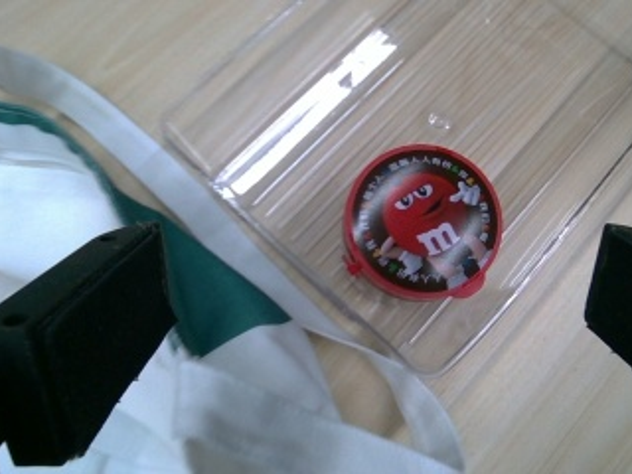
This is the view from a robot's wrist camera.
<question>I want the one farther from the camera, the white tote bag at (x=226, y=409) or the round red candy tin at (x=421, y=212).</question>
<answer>the round red candy tin</answer>
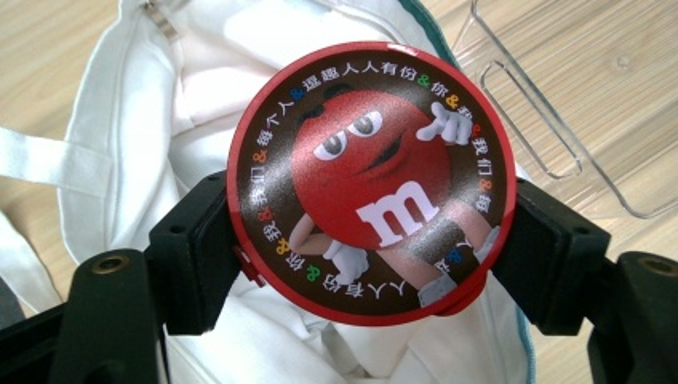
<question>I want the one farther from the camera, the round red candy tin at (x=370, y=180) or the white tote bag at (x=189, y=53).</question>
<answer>the white tote bag</answer>
